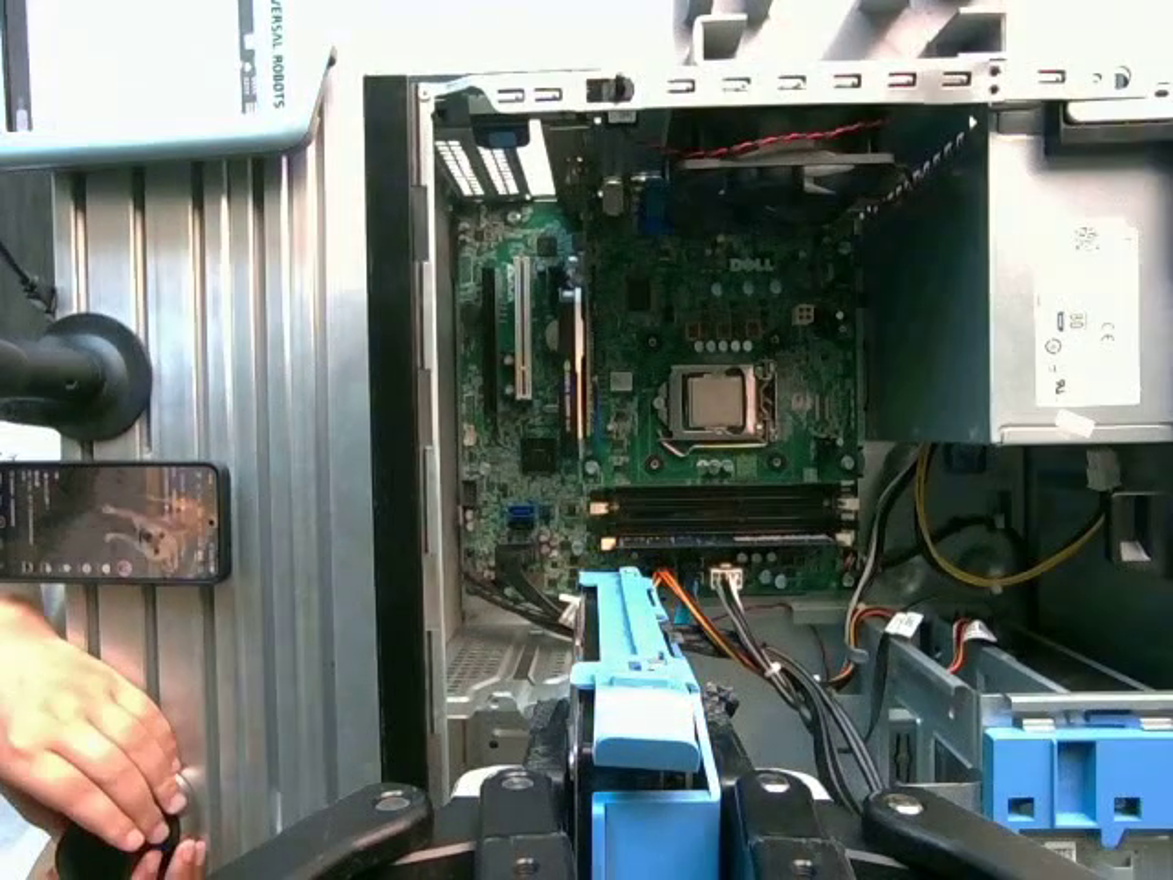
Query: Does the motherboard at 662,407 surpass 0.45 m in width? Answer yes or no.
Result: no
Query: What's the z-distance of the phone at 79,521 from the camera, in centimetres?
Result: Roughly 46.5 cm.
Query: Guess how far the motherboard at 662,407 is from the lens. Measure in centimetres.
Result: I'd estimate 44.2 cm.
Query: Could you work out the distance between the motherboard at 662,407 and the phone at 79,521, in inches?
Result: About 15.1 in apart.
